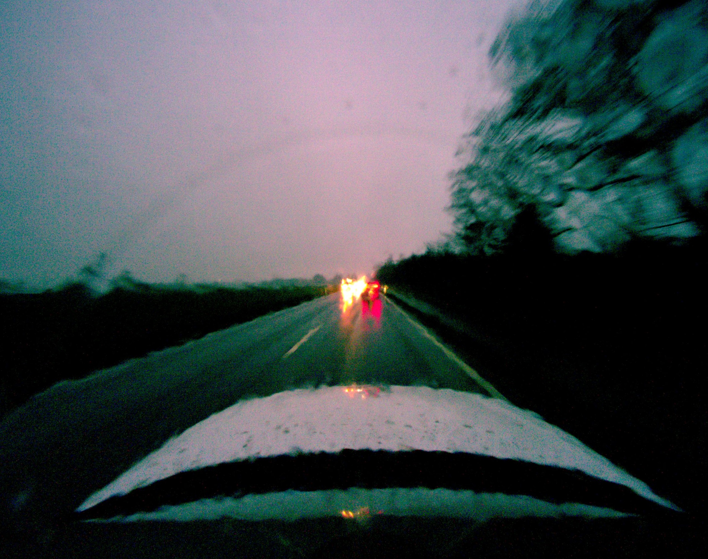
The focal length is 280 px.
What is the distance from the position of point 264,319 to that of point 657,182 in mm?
14740

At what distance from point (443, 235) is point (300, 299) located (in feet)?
63.8

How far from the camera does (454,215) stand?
13.0 meters

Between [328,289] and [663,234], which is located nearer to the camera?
[663,234]

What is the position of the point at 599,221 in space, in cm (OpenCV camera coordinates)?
(962, -224, 1052)

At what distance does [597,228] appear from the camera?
10.2 m

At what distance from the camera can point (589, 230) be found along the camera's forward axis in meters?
10.2

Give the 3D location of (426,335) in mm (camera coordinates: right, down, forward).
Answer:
(2101, 1591, 7964)

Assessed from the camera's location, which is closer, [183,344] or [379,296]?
[183,344]

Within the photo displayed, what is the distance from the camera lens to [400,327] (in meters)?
8.89

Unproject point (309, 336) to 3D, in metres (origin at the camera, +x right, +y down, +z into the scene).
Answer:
(-1.25, 1.59, 7.87)

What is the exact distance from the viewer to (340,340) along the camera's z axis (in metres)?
7.10

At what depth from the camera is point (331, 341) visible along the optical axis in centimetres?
718

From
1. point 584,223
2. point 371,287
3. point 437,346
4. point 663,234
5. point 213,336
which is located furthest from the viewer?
point 371,287

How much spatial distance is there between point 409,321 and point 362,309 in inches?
579

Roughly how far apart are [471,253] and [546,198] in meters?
17.0

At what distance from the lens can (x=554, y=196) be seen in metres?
7.64

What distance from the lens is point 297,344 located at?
6.93m

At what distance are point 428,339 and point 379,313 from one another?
59.9ft

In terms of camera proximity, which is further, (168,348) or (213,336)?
(213,336)

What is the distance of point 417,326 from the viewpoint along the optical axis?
9233 mm

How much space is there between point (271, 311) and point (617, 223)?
702 inches

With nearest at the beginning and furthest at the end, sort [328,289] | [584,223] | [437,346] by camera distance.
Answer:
1. [437,346]
2. [584,223]
3. [328,289]
